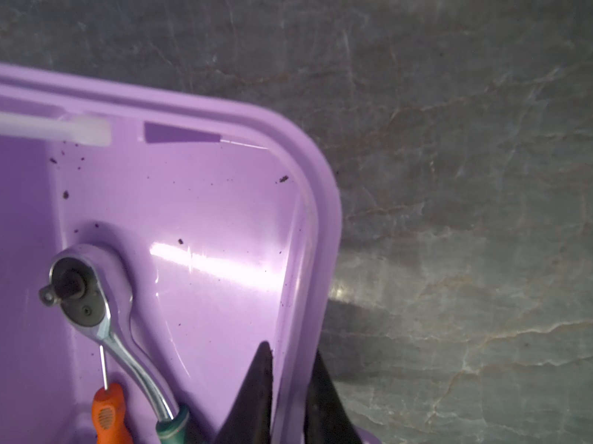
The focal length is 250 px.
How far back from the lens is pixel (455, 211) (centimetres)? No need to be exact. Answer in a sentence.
Seen from the camera, pixel (455, 211) lies at a depth of 13cm.
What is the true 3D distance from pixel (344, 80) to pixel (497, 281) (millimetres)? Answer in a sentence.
The real-world distance between pixel (344, 80) and pixel (497, 281) is approximately 123mm.
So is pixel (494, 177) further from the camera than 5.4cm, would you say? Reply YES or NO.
YES
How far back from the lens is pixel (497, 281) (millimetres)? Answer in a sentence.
From where the picture was taken, pixel (497, 281) is about 136mm away.
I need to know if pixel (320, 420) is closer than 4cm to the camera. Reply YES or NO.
NO
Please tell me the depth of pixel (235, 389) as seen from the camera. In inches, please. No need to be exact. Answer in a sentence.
Measured from the camera, pixel (235, 389) is 6in away.
